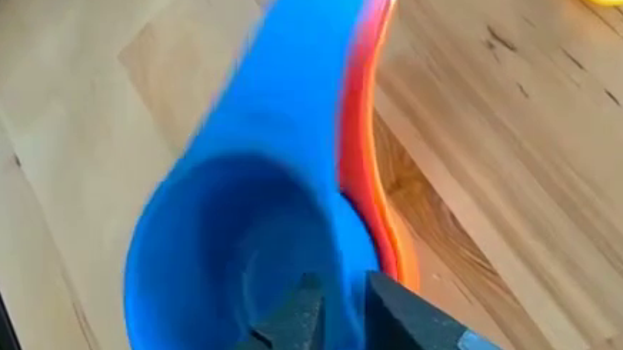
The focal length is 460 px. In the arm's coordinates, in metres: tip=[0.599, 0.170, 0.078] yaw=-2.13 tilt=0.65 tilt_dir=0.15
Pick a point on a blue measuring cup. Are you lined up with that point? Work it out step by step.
Blue measuring cup: at (239, 267)
Going straight down, the gripper lands at: (416, 280)
Error right in the image ≈ -0.038 m
Error up in the image ≈ 0.004 m
Image right, in the arm's axes = (cos(yaw), sin(yaw)) = (cos(-2.13), sin(-2.13)) = (-0.531, -0.848)
Image up, in the arm's axes = (-sin(yaw), cos(yaw)) = (0.848, -0.531)
Move = error right * image right + error up * image up = -0.038 * (-0.531, -0.848) + 0.004 * (0.848, -0.531) = (0.024, 0.030) m
Goal = tip + move = (0.599, 0.170) + (0.024, 0.030) = (0.623, 0.200) m
Distance to move = sqrt(0.024^2 + 0.030^2) = 0.038 m
Lined up (within 0.02 m)? 0.038 >= 0.02, so no
